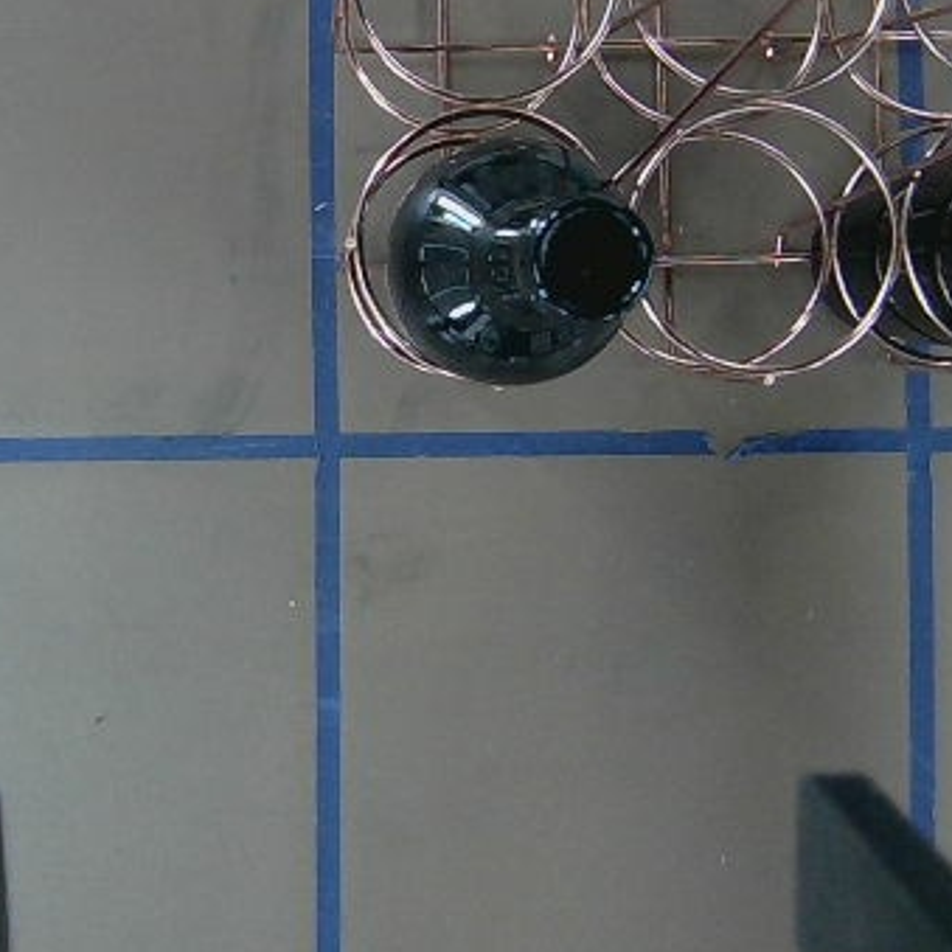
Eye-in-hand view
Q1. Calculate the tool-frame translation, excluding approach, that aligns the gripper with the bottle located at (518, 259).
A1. right by 3.7 cm, up by 6.2 cm

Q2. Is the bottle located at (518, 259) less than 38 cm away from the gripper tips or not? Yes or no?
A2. yes

